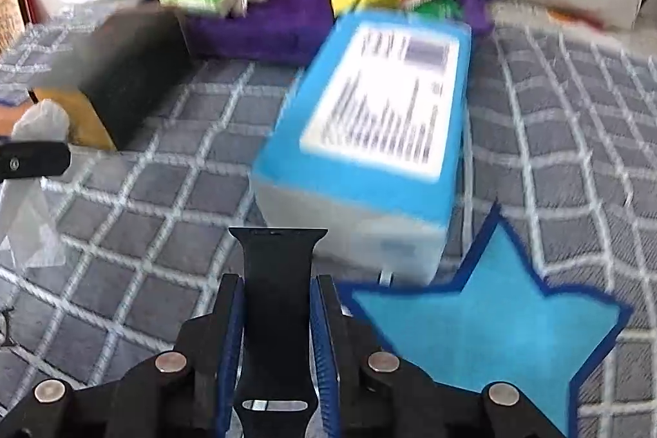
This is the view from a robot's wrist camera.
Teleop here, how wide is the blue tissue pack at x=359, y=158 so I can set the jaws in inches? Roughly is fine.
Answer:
3
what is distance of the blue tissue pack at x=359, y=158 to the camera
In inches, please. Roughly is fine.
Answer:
7
